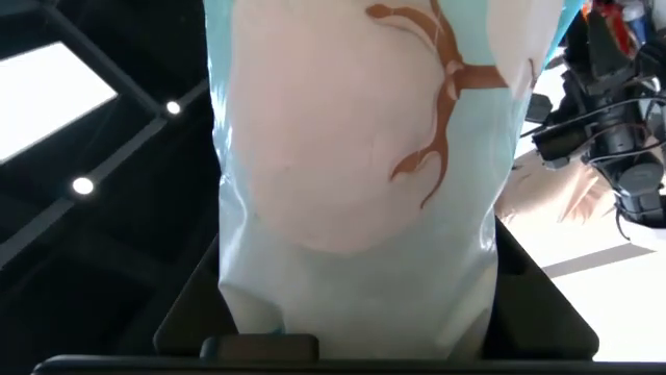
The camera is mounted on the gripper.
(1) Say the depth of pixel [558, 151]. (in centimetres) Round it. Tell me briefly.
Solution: The z-distance from the camera to pixel [558, 151] is 48 cm.
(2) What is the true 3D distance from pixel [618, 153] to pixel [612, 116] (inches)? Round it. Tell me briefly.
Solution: From pixel [618, 153] to pixel [612, 116] it is 2 in.
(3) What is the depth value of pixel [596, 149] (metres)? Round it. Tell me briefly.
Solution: Relative to the camera, pixel [596, 149] sits at a depth of 0.47 m.
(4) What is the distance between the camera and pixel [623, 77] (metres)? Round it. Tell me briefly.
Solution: In this image, the depth of pixel [623, 77] is roughly 0.43 m.
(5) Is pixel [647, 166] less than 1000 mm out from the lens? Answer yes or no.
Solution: Yes
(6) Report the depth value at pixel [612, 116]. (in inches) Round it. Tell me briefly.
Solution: The distance from the camera to pixel [612, 116] is 18 in.
